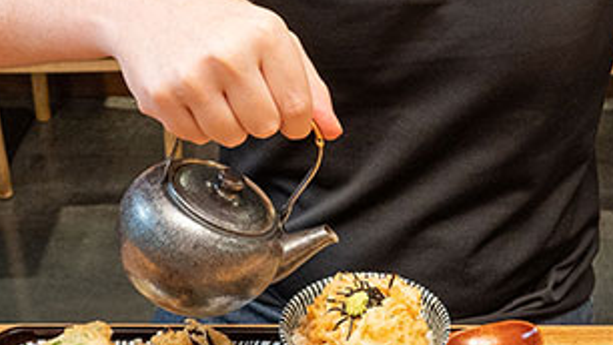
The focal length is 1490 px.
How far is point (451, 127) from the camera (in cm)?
114.1
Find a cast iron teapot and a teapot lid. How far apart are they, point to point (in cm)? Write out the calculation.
Cast iron teapot: pixel (209, 235), depth ≈ 84.3 cm
Teapot lid: pixel (221, 197), depth ≈ 86.9 cm
Offset in the image plane ≈ 2.1 cm
Depth offset = 86.9 - 84.3 = 2.6 cm
Straight-line distance = sqrt(offset in the image plane^2 + depth offset^2) = sqrt(2.1^2 + 2.6^2) = 3.3 cm
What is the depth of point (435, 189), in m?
1.152
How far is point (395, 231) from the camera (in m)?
1.149
